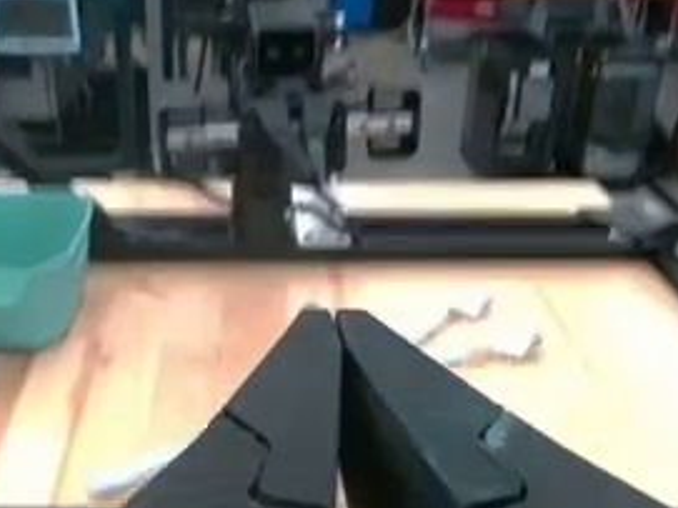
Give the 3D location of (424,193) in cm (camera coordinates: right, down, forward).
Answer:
(8.7, -6.5, 87.4)

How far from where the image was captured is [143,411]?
0.552 meters

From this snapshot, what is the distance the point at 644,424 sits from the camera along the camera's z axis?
57.7cm

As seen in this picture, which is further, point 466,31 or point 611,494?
point 466,31

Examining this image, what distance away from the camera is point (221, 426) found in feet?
0.236

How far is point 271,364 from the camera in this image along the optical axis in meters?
0.088

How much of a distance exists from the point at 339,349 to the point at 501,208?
30.19 inches

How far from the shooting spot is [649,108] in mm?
2928

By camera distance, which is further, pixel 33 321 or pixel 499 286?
pixel 499 286

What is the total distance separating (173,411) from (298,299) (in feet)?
0.566

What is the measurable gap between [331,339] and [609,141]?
3.068m

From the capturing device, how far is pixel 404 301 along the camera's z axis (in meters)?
0.696

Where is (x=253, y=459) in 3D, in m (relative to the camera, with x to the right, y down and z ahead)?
(-0.007, 0.016, 0.066)

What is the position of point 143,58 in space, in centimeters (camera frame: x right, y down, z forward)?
(-69.1, -68.6, 276.8)

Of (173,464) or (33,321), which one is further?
(33,321)

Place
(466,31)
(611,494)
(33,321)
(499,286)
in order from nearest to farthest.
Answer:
(611,494) < (33,321) < (499,286) < (466,31)

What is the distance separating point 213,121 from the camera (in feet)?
1.993

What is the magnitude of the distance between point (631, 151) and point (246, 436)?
3.131 metres

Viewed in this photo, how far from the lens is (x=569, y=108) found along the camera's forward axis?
9.492 feet

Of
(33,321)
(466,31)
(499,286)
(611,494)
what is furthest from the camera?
(466,31)

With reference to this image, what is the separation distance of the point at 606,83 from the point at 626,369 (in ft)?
8.049

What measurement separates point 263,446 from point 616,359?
0.615 m

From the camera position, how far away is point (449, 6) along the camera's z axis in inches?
164.89
